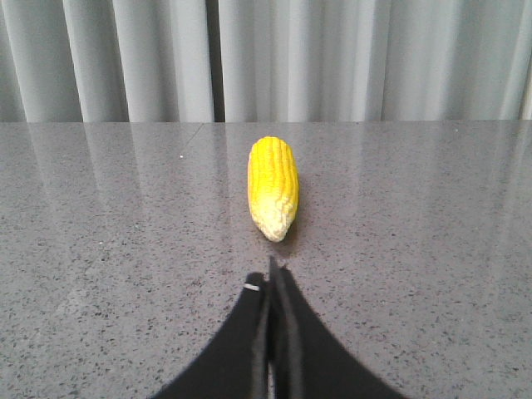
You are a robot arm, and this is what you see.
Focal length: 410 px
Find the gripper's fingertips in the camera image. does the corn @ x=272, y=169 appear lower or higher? Higher.
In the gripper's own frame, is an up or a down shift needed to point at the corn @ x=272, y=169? Down.
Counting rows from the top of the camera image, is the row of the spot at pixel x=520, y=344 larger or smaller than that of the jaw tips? Larger.
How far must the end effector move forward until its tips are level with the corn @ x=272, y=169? 24.6 centimetres forward.
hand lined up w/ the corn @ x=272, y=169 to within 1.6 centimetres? Nope.
